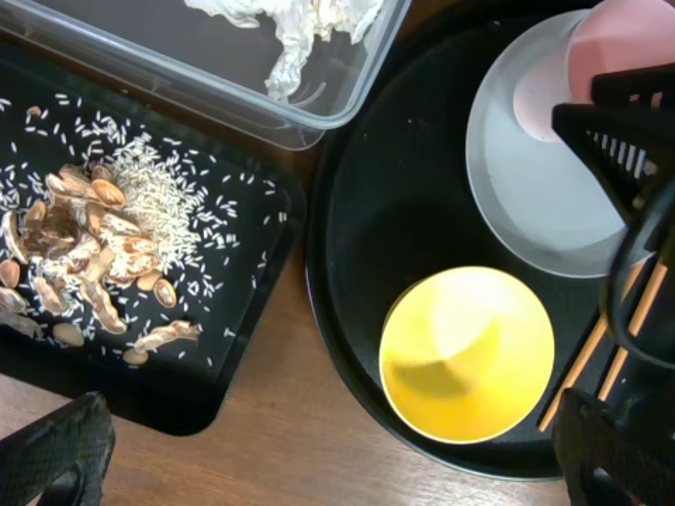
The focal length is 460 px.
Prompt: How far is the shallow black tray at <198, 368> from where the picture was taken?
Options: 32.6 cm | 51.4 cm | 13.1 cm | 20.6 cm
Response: 32.6 cm

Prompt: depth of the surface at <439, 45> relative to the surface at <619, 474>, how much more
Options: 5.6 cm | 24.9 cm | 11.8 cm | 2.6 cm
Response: 24.9 cm

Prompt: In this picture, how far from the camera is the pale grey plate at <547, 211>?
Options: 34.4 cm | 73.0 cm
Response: 34.4 cm

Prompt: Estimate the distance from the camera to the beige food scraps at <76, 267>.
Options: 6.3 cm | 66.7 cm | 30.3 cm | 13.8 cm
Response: 30.3 cm

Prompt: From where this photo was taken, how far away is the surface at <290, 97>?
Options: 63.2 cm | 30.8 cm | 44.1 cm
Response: 30.8 cm

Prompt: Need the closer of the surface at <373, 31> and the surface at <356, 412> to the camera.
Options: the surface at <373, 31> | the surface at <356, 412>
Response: the surface at <373, 31>

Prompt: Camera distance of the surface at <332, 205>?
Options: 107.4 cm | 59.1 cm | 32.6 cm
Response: 32.6 cm

